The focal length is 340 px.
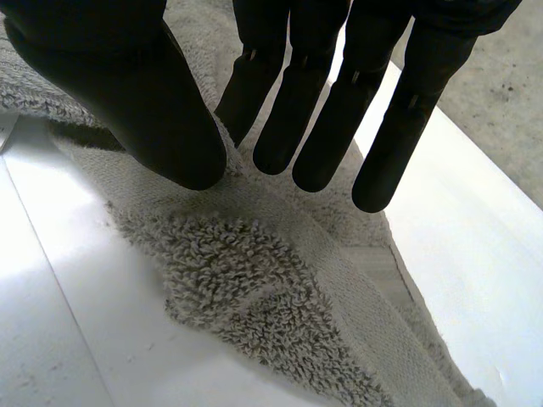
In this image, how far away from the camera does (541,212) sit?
442 mm

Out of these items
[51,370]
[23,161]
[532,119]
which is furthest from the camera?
[532,119]

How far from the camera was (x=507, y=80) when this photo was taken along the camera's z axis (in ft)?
1.450

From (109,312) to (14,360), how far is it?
28 millimetres

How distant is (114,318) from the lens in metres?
0.118

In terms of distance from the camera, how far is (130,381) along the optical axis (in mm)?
110

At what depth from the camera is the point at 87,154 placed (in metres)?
0.138

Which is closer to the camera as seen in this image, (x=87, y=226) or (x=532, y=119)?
(x=87, y=226)

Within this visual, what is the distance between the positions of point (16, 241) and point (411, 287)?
0.623 feet

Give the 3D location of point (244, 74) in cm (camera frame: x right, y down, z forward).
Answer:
(-0.9, -5.1, 13.3)

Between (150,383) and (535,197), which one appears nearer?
(150,383)

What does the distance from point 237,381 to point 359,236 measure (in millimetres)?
103

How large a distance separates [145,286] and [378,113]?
0.311m

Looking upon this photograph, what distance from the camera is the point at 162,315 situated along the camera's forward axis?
0.410 feet

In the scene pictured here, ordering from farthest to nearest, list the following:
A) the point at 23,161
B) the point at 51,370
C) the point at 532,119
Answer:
the point at 532,119, the point at 23,161, the point at 51,370

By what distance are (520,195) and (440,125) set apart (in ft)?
0.459

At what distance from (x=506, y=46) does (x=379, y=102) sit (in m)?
0.211

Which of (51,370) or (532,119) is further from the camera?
(532,119)

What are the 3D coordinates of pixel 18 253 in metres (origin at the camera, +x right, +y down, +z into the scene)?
(-0.087, 0.018, 0.115)

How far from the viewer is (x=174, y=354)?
0.393 ft

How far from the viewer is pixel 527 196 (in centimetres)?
45.5

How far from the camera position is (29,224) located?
12.1 centimetres

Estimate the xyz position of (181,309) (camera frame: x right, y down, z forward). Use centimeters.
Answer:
(-3.3, 4.1, 12.7)
